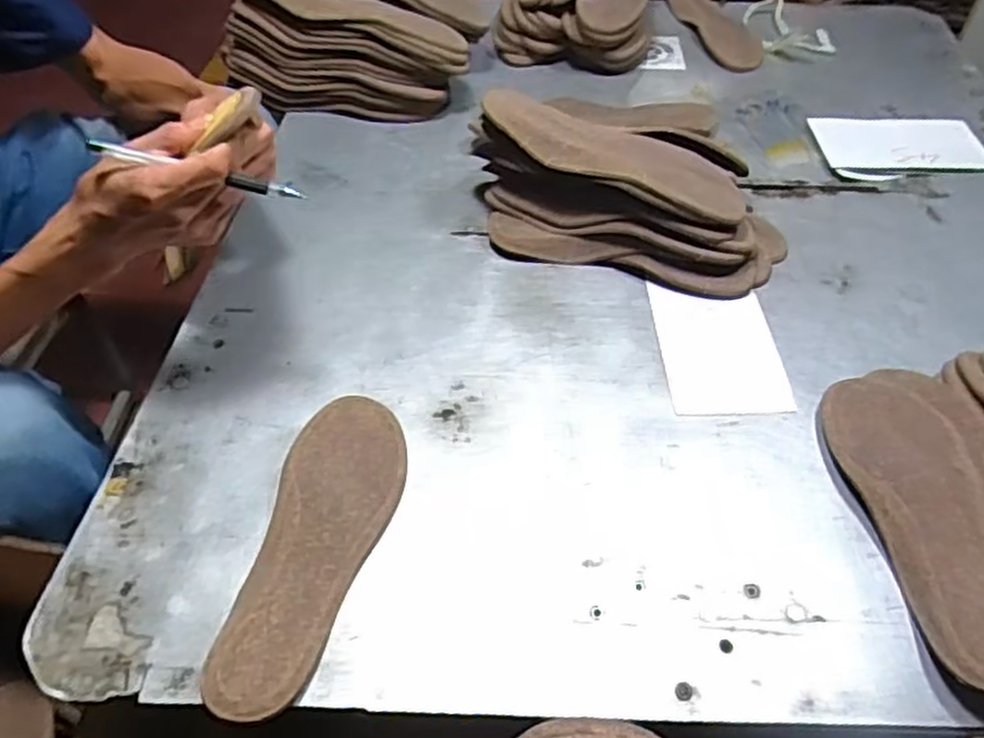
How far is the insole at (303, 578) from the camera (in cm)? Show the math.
Edges: (373, 399), (246, 722)
Real size: about 23.9 cm
Size in pixels = sqrt((373 - 246)^2 + (722 - 399)^2) = 347 px
Focal length: about 730 px
Distance from the camera = focal length * real size / size in pixels = 730 * 23.9 / 347 = 50.3 cm
